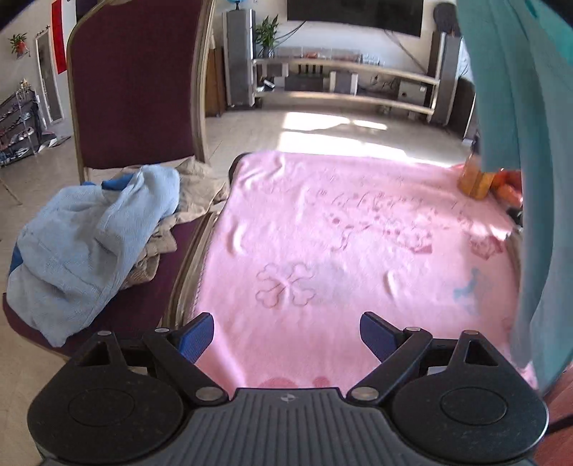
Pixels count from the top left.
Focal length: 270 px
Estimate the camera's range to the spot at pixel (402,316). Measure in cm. 34.4
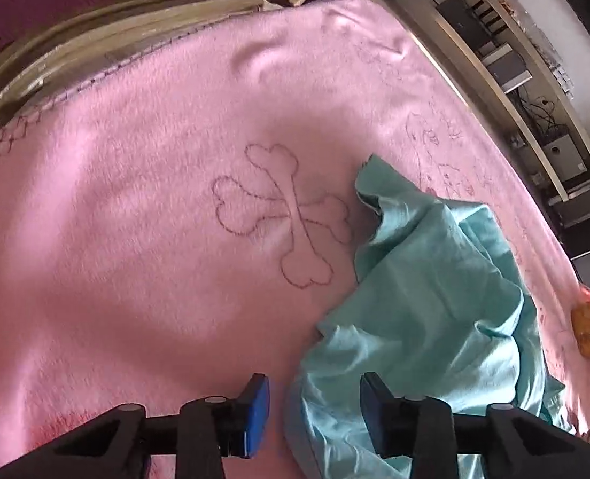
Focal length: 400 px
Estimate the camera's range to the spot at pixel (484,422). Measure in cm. 8.5
